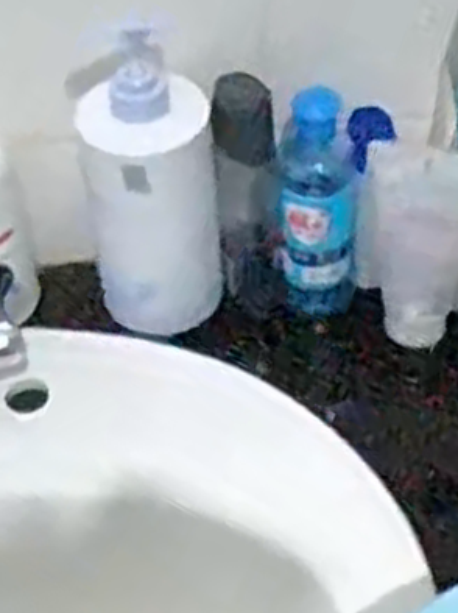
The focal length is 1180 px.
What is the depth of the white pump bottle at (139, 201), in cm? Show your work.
Edge pixels: (127, 28), (171, 337)
Physical size ≈ 19.7 cm
Apparent size = √((171 − 127)² + (337 − 28)²) = 312 px
Depth = focal length × physical size / apparent size = 1180 × 19.7 / 312 = 74.5 cm
